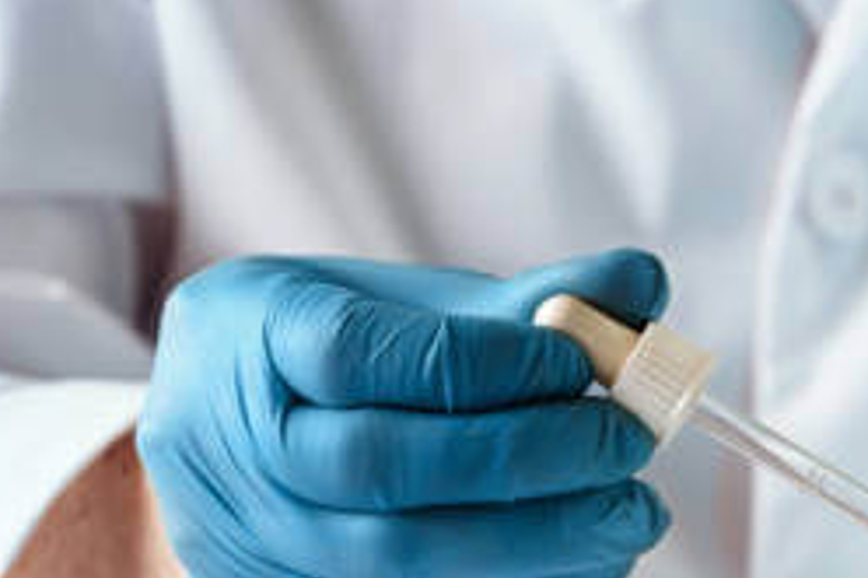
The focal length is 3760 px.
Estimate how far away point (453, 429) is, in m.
0.760
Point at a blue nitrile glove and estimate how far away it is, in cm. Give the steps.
Pixel: (397, 450)
Edge pixels: (138, 429), (642, 464)
Apparent span = √((642 - 138)² + (464 - 429)²) = 505 px
Actual span ≈ 10.6 cm
Depth = focal length · actual span / apparent span = 3760 · 10.6 / 505 = 78.9 cm
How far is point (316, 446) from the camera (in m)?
0.780
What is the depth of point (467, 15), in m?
1.054
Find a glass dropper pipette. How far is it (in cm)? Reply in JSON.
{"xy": [680, 401], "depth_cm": 73.3}
